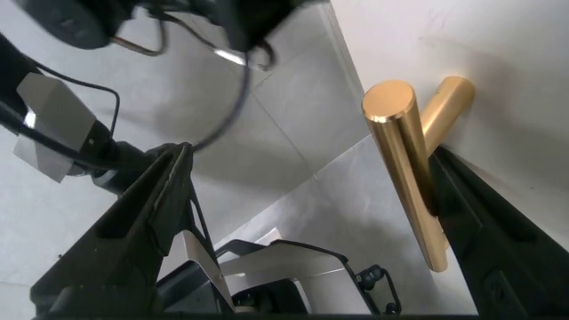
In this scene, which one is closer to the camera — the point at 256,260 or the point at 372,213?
the point at 256,260

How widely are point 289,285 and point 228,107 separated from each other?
42.8 centimetres

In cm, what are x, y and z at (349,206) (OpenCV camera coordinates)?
(22.2, 15.6, 96.4)

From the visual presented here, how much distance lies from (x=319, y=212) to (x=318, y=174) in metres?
0.132

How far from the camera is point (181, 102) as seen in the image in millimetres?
668

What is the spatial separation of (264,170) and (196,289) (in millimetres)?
537

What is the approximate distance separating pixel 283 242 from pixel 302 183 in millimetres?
367

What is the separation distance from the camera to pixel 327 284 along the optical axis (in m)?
0.557

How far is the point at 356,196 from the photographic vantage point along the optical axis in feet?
3.154

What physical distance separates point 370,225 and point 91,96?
0.810 metres

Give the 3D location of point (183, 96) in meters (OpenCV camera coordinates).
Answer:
(-0.225, -0.144, 0.659)

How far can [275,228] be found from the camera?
1.074m

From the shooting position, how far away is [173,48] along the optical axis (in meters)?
0.579

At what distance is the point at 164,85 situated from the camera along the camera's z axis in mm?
629

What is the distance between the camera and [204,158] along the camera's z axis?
0.806m

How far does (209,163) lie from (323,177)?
0.398 meters

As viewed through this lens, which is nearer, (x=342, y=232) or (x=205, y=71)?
(x=205, y=71)

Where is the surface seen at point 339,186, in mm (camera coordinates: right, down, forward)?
(191, 90, 984)

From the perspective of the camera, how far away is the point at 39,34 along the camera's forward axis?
0.520 m

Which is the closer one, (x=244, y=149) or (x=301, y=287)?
(x=301, y=287)

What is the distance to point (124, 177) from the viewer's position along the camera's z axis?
17.51 inches
